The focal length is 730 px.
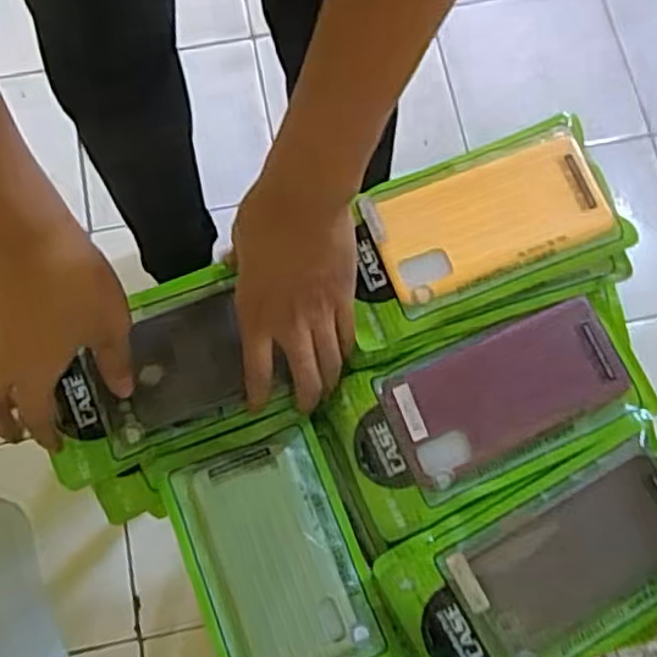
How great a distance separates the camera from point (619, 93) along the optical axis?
1216 millimetres

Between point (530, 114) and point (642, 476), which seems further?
point (530, 114)

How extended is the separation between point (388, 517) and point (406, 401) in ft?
0.263

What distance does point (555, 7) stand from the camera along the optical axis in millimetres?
1277

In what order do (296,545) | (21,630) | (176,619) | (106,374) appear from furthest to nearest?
(176,619)
(296,545)
(106,374)
(21,630)

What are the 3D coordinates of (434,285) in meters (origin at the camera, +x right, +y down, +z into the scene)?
(0.072, -0.029, 0.499)

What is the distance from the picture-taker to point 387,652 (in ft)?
1.541

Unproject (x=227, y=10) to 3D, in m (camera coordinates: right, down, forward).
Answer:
(-0.163, -0.521, 1.247)

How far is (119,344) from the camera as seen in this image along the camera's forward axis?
0.435 m

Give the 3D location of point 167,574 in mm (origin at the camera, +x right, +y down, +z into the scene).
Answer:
(-214, 330, 987)

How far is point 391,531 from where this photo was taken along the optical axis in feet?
1.620

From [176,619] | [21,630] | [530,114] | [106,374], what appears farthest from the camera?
[530,114]

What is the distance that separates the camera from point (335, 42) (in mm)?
359

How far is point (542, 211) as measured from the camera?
0.510 metres

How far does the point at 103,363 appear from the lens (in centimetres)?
44.0

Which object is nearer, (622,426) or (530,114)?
(622,426)

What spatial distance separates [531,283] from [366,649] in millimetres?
270

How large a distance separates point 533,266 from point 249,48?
0.884 meters

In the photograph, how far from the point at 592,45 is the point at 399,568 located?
1.082 meters

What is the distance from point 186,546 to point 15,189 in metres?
0.254

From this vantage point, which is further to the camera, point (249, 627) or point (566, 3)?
point (566, 3)

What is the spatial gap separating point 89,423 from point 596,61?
1.083 meters

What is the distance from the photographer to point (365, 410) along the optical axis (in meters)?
0.502
